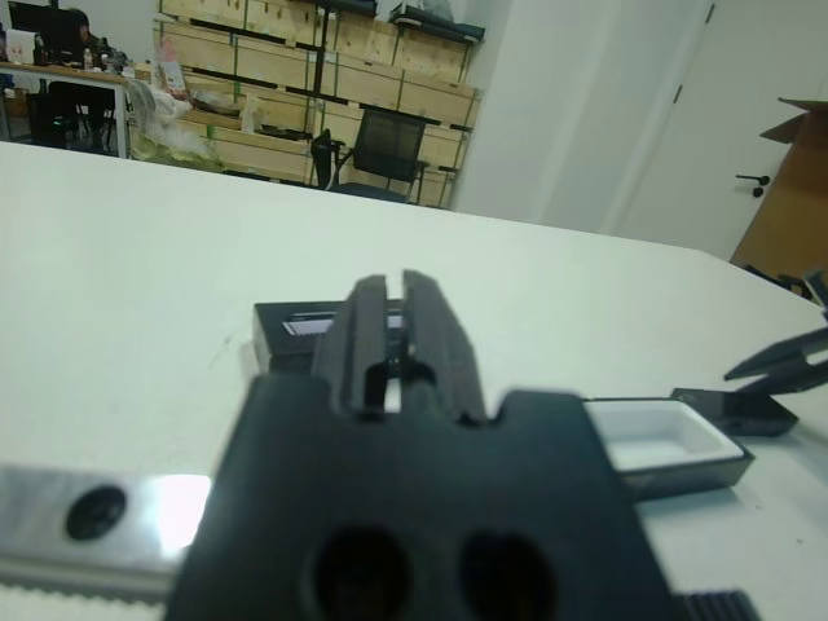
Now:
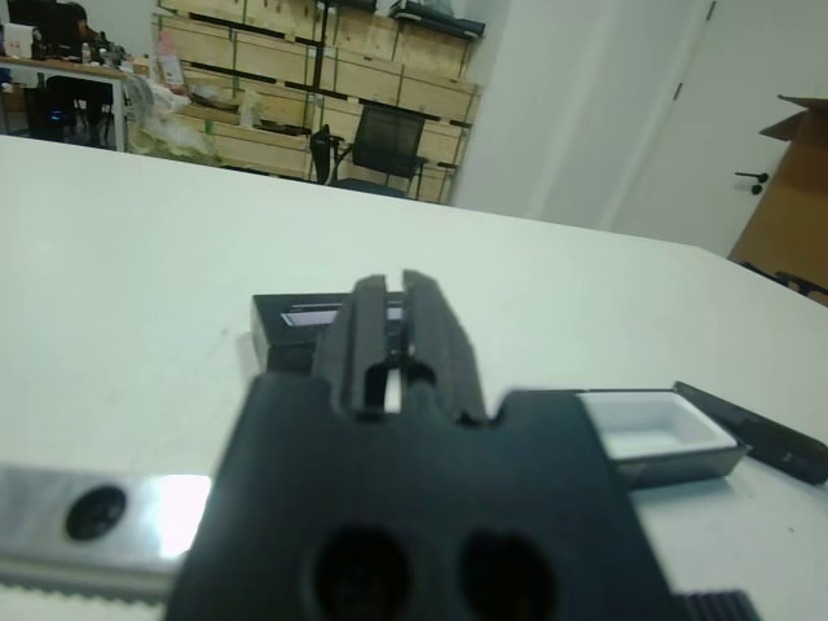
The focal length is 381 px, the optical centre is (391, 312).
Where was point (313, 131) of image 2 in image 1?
[314, 135]
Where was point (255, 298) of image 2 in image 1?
[257, 306]
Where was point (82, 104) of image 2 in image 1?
[84, 109]
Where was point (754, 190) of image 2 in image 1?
[756, 193]
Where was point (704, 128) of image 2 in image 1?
[704, 131]
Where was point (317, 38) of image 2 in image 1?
[318, 43]
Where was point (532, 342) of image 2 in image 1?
[535, 349]
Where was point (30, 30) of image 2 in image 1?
[32, 36]
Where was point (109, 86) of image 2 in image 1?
[111, 91]
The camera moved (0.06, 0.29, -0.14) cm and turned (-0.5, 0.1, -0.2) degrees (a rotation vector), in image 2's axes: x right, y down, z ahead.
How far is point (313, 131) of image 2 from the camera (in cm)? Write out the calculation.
In image 1: (314, 135)
Lens distortion: small
Corrected for the turn = (314, 135) rotated by (0.5, -0.1, 0.2) degrees = (314, 131)
Parallax in x = 314 - 313 = 1 px, too small to triangulate
Depth ≈ 258.5 cm
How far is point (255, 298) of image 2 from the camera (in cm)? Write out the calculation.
In image 1: (257, 306)
Lens distortion: small
Corrected for the turn = (257, 306) rotated by (0.5, -0.1, 0.2) degrees = (256, 302)
Parallax in y = 302 - 298 = 4 px, too small to triangulate
Depth ≈ 21.6 cm
